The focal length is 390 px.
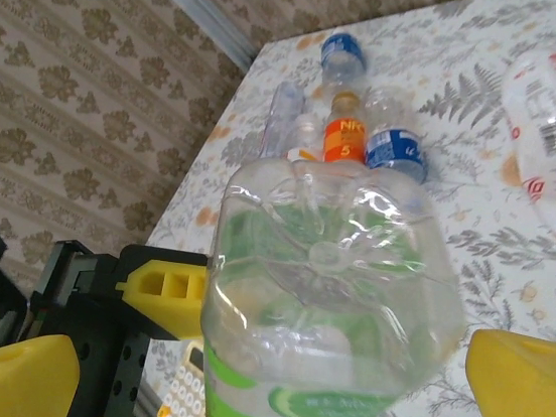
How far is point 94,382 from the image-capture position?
17.2 centimetres

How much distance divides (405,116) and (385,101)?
1.50 inches

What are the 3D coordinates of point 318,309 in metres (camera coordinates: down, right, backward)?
(0.022, 0.009, -0.087)

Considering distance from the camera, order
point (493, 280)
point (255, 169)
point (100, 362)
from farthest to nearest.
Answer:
point (493, 280)
point (100, 362)
point (255, 169)

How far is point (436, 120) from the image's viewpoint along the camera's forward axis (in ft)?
1.608

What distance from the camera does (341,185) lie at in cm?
10.8

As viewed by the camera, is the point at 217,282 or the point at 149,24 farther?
the point at 149,24

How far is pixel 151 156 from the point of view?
85.1 centimetres

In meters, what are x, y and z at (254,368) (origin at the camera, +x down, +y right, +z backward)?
(0.035, -0.005, -0.087)

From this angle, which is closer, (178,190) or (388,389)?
(388,389)

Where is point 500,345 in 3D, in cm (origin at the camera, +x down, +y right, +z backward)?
(2.9, 4.7, -8.3)

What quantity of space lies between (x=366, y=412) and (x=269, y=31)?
0.880m

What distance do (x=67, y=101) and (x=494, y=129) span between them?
0.709m

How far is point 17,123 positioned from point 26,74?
3.50 inches

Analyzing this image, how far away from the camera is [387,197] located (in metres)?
0.105

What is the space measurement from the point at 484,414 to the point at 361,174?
64 mm

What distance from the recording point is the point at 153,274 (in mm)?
168

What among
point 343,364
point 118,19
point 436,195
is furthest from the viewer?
point 118,19

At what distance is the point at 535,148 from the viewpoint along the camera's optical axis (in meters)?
0.368

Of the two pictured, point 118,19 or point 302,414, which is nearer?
point 302,414

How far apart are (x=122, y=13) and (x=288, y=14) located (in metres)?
0.333

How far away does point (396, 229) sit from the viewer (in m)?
0.099

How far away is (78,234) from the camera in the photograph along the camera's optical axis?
774 millimetres
